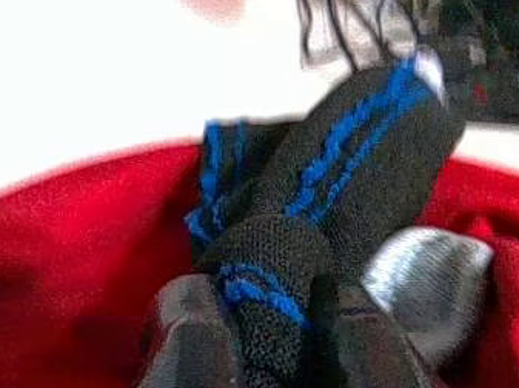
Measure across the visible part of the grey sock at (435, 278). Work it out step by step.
Actual size ~ 2.2 cm
Opposite edges: (397, 234), (475, 325)
Size in the image = sqrt((475 - 397)**2 + (325 - 234)**2) = 120 px
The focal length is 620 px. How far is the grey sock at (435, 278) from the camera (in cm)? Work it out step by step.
Distance = focal length * actual size / size in the image = 620 * 2.2 / 120 = 11.4 cm
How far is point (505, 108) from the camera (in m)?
0.497
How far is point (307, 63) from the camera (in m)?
0.549
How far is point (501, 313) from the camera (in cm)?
9.8
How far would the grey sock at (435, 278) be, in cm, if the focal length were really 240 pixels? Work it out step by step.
Distance = focal length * actual size / size in the image = 240 * 2.2 / 120 = 4.4 cm
